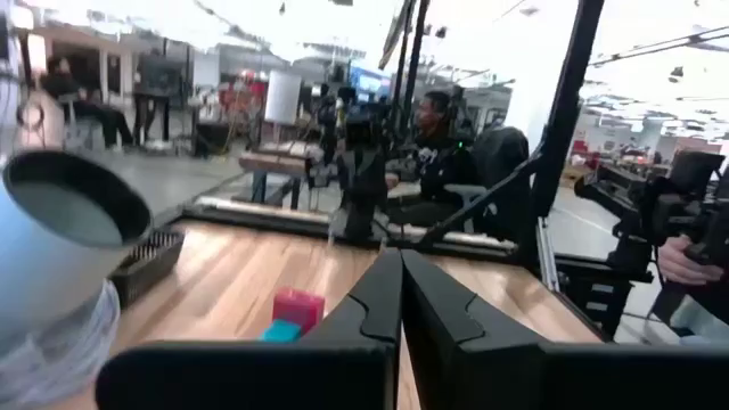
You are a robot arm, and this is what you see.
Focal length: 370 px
How far are the tips of the gripper jaws from the red charger block, in centimetres? Roughly is fine.
=> About 36 cm
